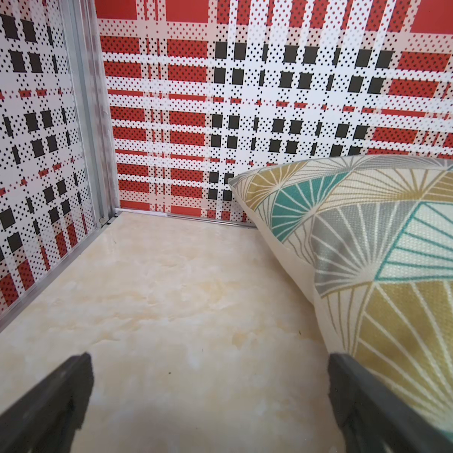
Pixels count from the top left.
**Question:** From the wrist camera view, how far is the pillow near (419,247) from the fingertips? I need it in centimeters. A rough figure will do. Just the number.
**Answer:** 15

